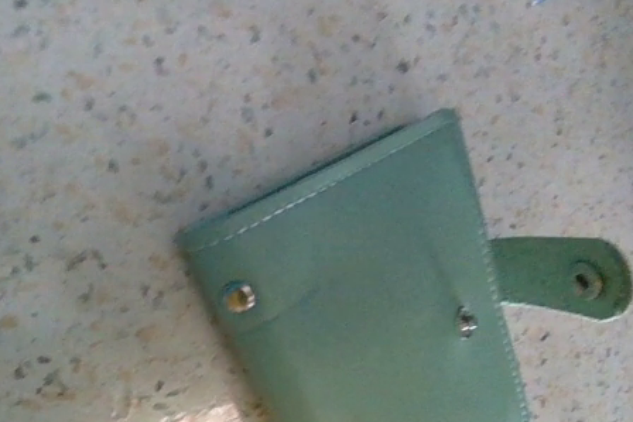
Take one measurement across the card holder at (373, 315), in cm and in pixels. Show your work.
Actual size ≈ 9.1 cm
Edge pixels: (274, 419), (603, 242)
Apparent size = √((603 − 274)² + (419 − 242)²) = 374 px
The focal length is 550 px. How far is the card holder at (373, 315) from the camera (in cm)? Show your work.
Depth = focal length × actual size / apparent size = 550 × 9.1 / 374 = 13.4 cm
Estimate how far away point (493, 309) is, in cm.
15.6
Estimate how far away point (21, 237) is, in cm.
9.9
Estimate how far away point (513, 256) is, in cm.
15.5
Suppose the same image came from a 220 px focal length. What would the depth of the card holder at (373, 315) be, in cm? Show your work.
Depth = focal length × actual size / apparent size = 220 × 9.1 / 374 = 5.4 cm
